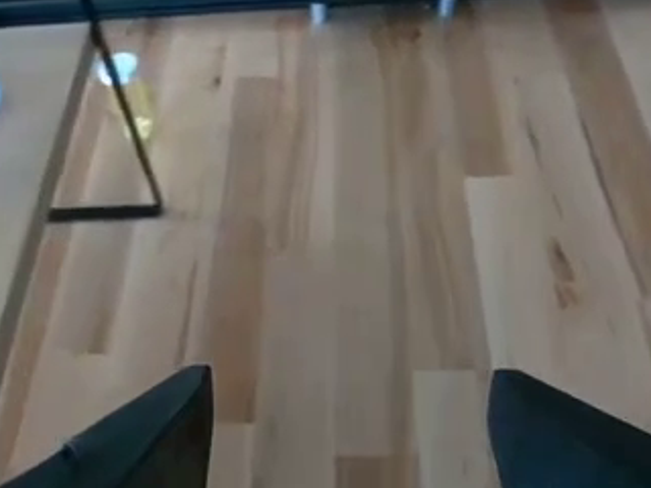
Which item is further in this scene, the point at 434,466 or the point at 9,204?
the point at 434,466

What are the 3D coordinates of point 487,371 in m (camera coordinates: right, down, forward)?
(0.091, 0.072, 0.370)

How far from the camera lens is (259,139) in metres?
0.491

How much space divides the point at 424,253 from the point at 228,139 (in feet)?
0.569

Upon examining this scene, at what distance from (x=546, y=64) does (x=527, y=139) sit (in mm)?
85

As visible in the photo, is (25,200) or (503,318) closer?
(25,200)

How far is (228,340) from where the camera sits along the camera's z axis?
0.390 m

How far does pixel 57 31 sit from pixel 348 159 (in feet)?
0.692

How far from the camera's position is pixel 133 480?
0.213 ft

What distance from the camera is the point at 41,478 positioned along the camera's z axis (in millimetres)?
65

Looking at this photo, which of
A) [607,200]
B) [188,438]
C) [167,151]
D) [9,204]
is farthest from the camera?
[167,151]

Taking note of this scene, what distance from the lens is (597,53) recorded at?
527 millimetres

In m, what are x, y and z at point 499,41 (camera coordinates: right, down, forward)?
(0.139, -0.161, 0.543)

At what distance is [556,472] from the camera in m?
0.084

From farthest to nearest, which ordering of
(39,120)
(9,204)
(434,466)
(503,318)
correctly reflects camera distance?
1. (503,318)
2. (434,466)
3. (39,120)
4. (9,204)

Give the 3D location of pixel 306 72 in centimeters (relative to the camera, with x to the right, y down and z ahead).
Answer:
(-1.6, -13.6, 53.3)

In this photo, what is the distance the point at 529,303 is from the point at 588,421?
12.66 inches

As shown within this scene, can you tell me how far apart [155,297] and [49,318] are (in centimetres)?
6.7

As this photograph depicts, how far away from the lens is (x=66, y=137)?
0.298m

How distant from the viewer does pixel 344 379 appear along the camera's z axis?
0.371 meters

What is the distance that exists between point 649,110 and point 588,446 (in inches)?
18.49

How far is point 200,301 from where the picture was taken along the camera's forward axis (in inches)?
16.04
